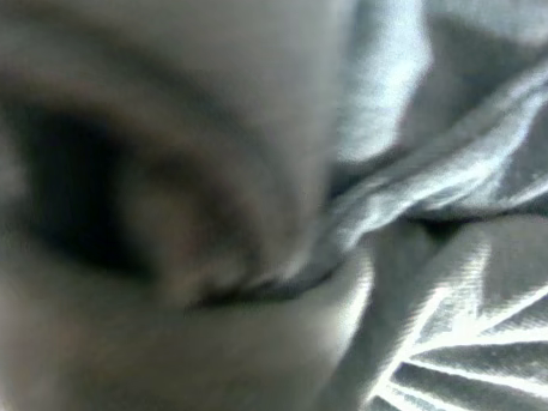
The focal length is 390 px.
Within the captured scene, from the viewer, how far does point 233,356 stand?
8.1cm

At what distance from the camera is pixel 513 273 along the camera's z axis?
0.093m

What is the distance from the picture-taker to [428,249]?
3.75 inches

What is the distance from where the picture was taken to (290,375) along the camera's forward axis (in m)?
0.082

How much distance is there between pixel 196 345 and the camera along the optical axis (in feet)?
0.263

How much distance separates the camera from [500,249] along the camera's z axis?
0.094 metres

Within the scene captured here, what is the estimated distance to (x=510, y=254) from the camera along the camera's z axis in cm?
9.4

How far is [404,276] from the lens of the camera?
94 mm

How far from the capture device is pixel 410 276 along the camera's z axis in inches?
3.70
